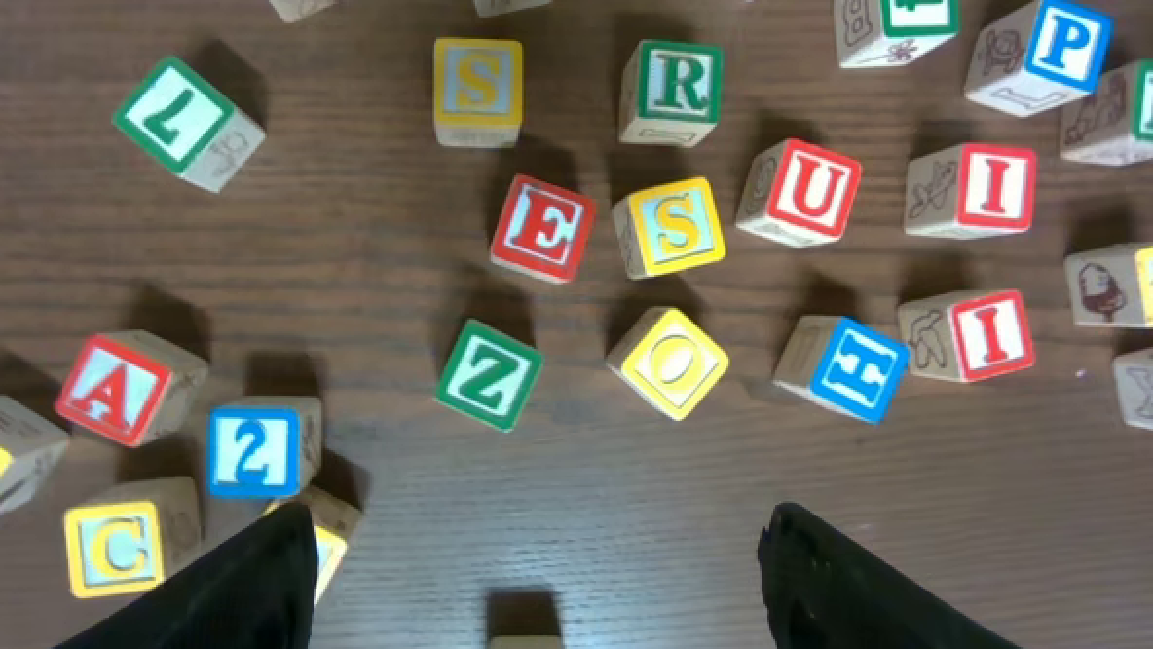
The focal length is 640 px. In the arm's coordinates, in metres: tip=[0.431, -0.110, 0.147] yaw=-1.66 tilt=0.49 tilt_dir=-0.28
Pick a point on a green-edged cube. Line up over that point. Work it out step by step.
Green-edged cube: pixel (493, 367)
Spot straight below the gripper: (496, 421)
Error right in the image ≈ -0.001 m
Error up in the image ≈ 0.018 m
Image right, in the arm's axes = (cos(yaw), sin(yaw)) = (cos(-1.66), sin(-1.66)) = (-0.089, -0.996)
Image up, in the arm's axes = (-sin(yaw), cos(yaw)) = (0.996, -0.089)
Move = error right × image right + error up × image up = -0.001 × (-0.089, -0.996) + 0.018 × (0.996, -0.089) = (0.018, -0.001) m
Goal = tip + move = (0.431, -0.110) + (0.018, -0.001) = (0.449, -0.111) m
Distance to move = √(0.018² + (-0.001)²) = 0.018 m
Lined up before moving (within 0.02 m)? 0.018 < 0.02, so yes
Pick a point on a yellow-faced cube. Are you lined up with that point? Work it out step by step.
Yellow-faced cube: pixel (670, 361)
Spot straight below the gripper: (496, 421)
Error right in the image ≈ 0.061 m
Error up in the image ≈ 0.021 m
Image right, in the arm's axes = (cos(yaw), sin(yaw)) = (cos(-1.66), sin(-1.66)) = (-0.089, -0.996)
Image up, in the arm's axes = (-sin(yaw), cos(yaw)) = (0.996, -0.089)
Move = error right × image right + error up × image up = 0.061 × (-0.089, -0.996) + 0.021 × (0.996, -0.089) = (0.015, -0.063) m
Goal = tip + move = (0.431, -0.110) + (0.015, -0.063) = (0.446, -0.173) m
Distance to move = √(0.015² + (-0.063)²) = 0.065 m
Lined up (within 0.02 m)? 0.065 ≥ 0.02, so no
